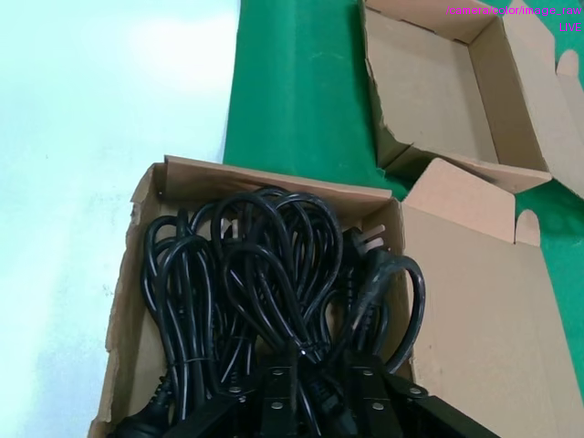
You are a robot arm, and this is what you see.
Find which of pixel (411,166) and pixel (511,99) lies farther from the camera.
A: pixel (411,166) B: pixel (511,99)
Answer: B
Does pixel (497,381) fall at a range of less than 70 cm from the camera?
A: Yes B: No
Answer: A
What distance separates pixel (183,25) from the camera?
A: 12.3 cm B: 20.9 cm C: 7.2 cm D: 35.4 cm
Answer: D
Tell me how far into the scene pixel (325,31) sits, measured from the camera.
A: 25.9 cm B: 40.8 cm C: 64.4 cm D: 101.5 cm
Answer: B
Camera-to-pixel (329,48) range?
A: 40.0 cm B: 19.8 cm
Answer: A
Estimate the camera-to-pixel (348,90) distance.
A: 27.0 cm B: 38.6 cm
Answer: B
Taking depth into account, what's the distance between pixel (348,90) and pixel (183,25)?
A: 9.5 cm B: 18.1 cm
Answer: B
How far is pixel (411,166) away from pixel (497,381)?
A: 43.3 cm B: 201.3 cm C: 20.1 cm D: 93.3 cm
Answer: C
